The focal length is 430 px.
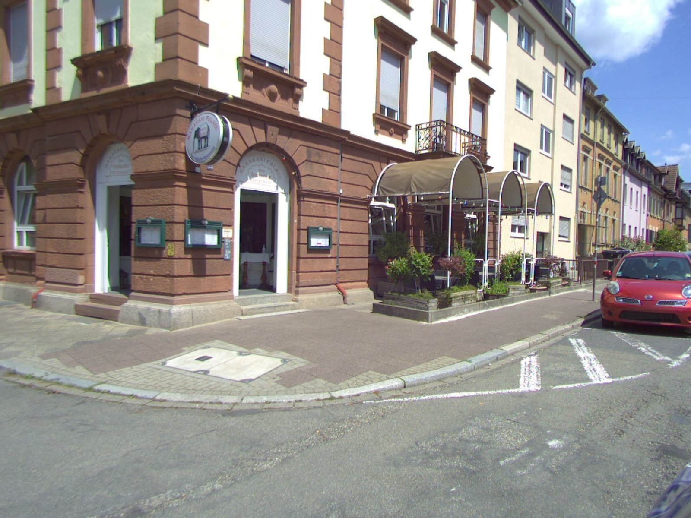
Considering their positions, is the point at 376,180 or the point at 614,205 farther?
the point at 614,205

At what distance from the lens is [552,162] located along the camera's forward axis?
2221cm

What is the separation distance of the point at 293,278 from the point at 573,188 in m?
20.9

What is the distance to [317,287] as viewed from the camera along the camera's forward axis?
10168mm

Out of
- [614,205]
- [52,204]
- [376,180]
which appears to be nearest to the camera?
[52,204]

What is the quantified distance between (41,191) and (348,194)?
708 centimetres

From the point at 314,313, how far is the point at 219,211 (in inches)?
109

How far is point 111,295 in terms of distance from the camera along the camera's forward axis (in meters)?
8.75

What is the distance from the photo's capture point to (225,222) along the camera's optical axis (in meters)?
8.38

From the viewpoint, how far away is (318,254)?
33.3ft

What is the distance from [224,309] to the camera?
829 cm

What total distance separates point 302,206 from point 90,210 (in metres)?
4.42

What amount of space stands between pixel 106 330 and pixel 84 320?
1040 mm

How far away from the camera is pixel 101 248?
9.27 meters

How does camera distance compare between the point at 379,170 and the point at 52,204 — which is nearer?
the point at 52,204

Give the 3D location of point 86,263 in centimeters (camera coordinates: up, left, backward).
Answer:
(-10, 543, -913)

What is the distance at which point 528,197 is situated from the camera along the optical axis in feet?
42.7

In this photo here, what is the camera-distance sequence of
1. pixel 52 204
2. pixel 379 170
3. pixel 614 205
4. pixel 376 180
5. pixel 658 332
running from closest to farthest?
pixel 658 332 → pixel 52 204 → pixel 379 170 → pixel 376 180 → pixel 614 205

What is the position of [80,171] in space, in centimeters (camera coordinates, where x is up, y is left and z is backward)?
(176, 551, -902)

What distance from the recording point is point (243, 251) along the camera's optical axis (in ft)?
35.4

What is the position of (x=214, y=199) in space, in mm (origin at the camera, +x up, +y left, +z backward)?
(1099, 2482, -8196)

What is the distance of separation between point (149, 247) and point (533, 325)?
24.2 ft

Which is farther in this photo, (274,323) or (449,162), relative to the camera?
(449,162)
